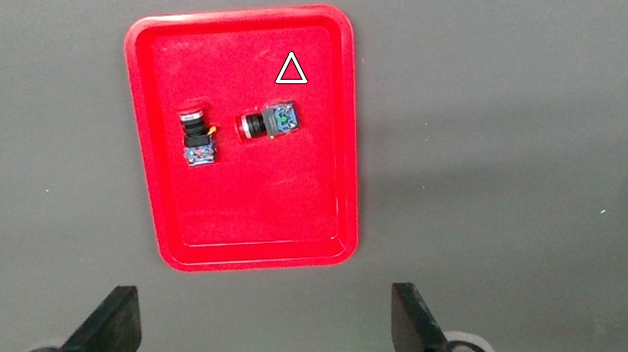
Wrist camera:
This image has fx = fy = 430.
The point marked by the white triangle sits 15.8 in from the gripper's fingertips.
